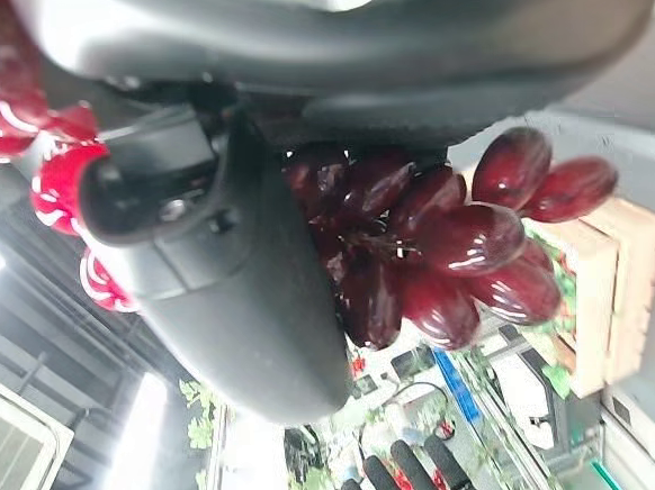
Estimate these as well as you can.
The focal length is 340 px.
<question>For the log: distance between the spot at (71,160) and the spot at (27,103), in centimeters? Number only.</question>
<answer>2.4</answer>
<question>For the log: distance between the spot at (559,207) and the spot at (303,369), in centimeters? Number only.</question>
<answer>9.9</answer>
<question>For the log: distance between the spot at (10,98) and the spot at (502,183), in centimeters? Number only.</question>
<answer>12.4</answer>
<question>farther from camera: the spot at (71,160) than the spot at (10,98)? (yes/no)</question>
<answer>Yes.</answer>
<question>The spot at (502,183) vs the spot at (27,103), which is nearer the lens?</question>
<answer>spot at (27,103)</answer>
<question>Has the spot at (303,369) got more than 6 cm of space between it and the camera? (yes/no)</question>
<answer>Yes.</answer>
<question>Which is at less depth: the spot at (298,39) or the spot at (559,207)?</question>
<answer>spot at (298,39)</answer>
